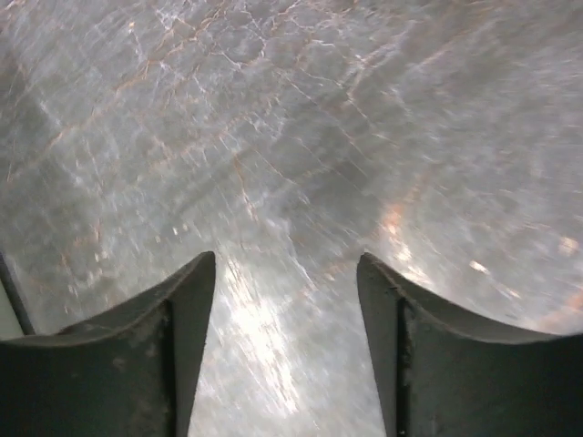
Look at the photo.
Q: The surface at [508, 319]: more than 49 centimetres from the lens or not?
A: No.
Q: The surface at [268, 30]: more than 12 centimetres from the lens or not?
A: Yes.
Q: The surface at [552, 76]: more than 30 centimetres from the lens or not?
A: No.
